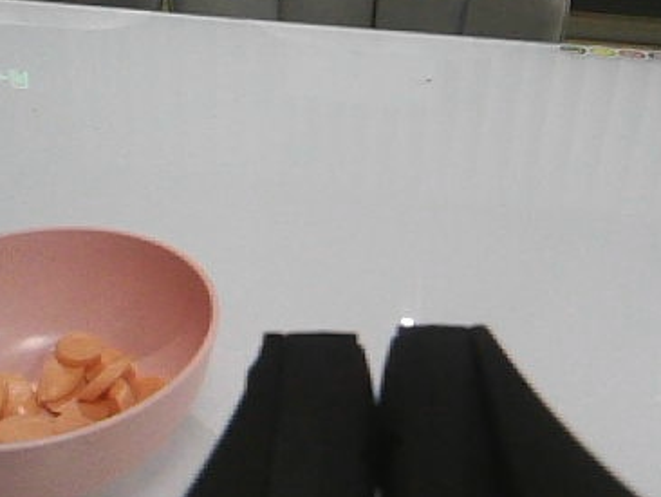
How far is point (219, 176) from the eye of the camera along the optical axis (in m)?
0.579

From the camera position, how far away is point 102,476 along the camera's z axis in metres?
0.325

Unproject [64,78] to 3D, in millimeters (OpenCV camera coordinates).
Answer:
(-213, -136, 709)

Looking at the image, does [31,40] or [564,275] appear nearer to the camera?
[564,275]

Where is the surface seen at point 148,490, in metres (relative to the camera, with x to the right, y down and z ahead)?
(-0.069, 0.091, 0.355)

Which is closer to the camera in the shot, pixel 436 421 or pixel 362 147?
pixel 436 421

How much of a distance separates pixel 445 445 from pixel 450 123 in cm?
58.9

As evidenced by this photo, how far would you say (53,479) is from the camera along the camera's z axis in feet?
1.029

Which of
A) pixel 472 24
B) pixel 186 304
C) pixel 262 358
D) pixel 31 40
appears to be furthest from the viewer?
pixel 472 24

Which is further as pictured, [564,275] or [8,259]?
[564,275]

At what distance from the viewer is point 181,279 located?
0.390m

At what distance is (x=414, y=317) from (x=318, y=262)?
0.068 m

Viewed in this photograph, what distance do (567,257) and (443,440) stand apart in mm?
437

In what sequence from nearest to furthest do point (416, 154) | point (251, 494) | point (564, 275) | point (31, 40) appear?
point (251, 494) → point (564, 275) → point (416, 154) → point (31, 40)

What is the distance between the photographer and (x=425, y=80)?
747 millimetres

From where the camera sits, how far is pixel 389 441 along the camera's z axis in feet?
0.324

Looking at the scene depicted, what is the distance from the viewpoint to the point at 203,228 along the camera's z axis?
1.717ft

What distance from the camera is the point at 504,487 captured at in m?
0.088

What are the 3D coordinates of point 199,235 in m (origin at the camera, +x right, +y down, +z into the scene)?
(-0.075, -0.008, 0.515)

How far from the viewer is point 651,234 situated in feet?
1.781

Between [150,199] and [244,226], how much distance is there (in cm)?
6.6

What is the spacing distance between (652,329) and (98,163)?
355 millimetres

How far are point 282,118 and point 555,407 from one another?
0.338 m
